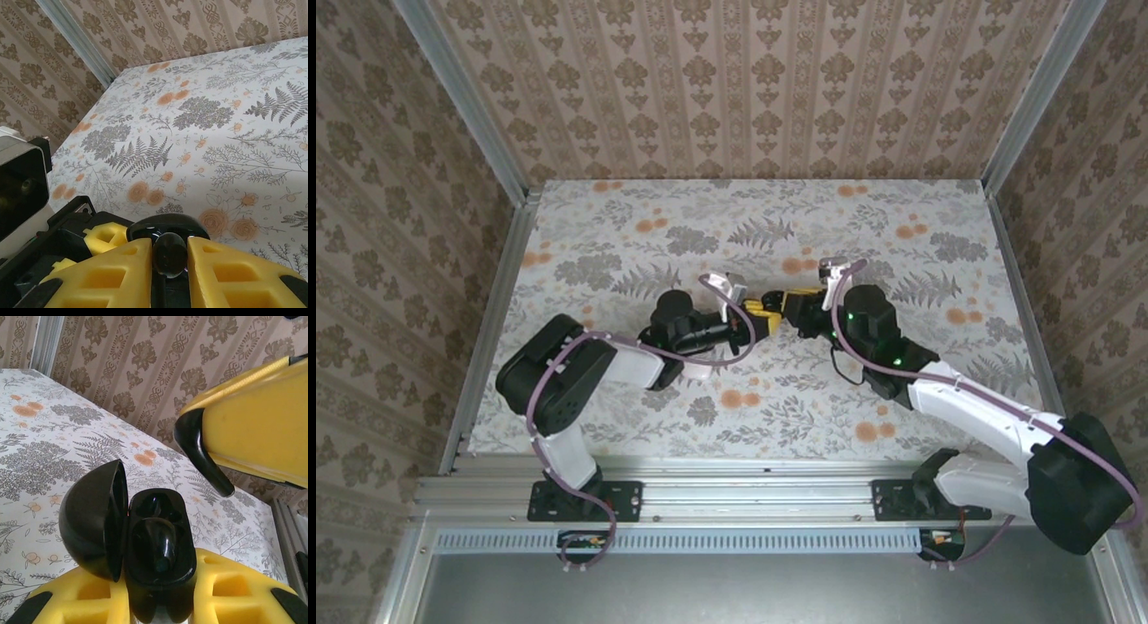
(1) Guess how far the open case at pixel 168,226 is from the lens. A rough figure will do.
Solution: around 12 cm
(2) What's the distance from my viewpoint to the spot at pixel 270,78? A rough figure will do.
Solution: around 42 cm
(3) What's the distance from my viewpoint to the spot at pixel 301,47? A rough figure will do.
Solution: around 43 cm
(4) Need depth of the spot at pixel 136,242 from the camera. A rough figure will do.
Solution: around 9 cm
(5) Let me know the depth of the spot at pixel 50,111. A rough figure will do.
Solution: around 75 cm
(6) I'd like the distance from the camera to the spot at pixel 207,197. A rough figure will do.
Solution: around 34 cm
